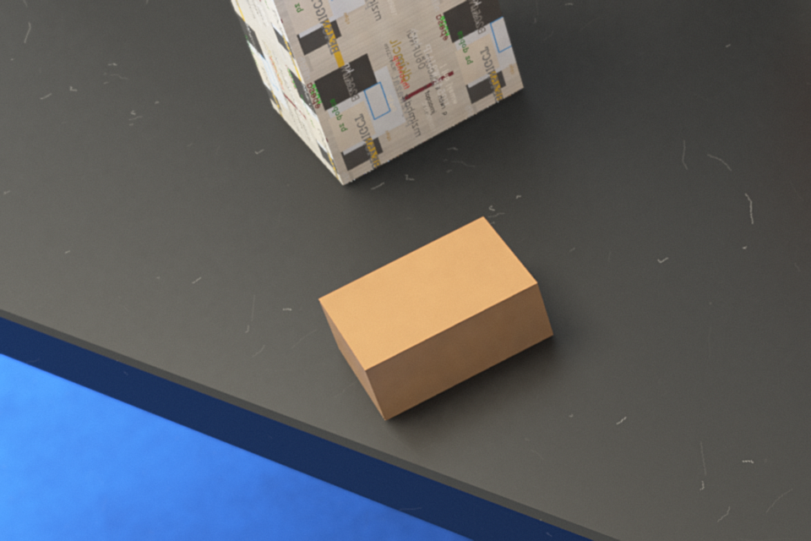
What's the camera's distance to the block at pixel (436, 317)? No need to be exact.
About 25 inches
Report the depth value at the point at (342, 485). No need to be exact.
About 26 inches
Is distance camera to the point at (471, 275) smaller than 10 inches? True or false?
False
